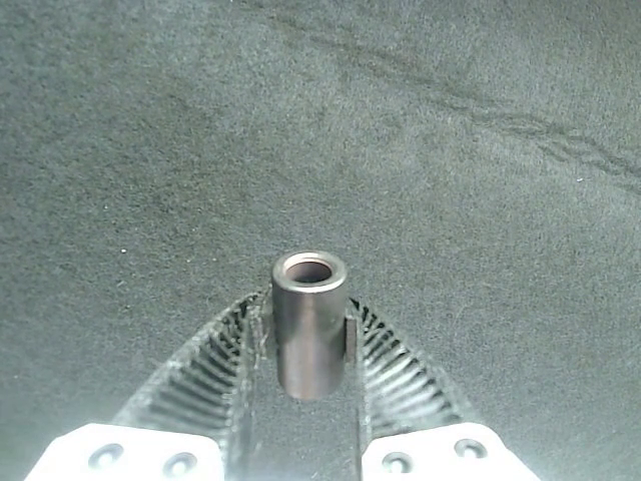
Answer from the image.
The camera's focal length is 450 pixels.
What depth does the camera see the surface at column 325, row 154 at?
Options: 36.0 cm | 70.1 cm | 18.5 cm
18.5 cm
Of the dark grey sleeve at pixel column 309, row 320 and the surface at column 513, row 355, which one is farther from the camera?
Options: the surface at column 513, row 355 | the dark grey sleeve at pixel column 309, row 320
the surface at column 513, row 355
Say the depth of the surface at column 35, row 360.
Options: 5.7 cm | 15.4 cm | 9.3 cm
15.4 cm
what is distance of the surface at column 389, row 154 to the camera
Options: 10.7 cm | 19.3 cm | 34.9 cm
19.3 cm
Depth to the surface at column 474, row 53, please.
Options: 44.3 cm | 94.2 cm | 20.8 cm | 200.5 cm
20.8 cm
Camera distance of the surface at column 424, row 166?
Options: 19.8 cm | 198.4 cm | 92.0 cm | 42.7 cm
19.8 cm
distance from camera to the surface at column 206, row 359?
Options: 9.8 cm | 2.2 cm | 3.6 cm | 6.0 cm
9.8 cm
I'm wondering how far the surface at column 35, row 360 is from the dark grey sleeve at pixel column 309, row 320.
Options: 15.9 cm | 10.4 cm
10.4 cm
